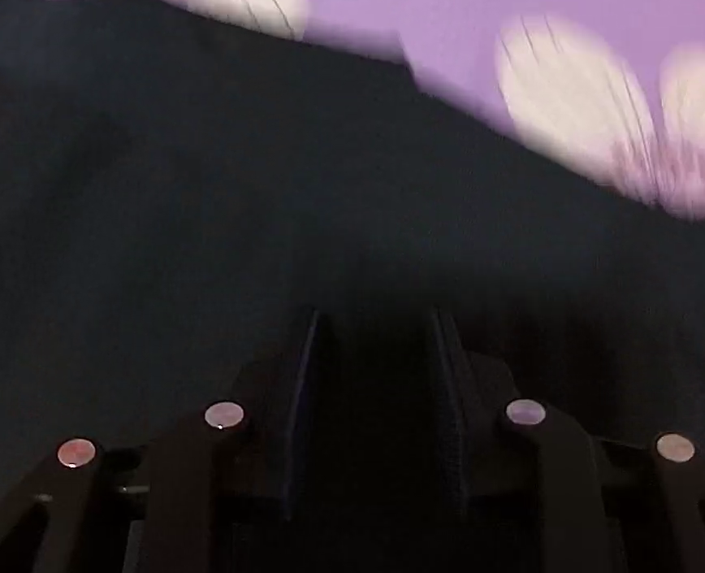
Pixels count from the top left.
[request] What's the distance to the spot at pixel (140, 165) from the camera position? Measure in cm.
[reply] It's about 15.5 centimeters away.
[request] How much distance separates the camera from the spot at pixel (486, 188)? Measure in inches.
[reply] Close to 6.1 inches.
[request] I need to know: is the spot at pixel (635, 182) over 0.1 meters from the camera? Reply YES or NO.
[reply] YES
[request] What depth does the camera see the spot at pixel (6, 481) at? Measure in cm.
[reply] About 11.4 centimeters from the camera.
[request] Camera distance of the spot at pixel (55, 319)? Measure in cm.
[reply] 13.4 centimeters, roughly.
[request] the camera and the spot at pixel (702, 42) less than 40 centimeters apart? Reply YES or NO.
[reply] YES
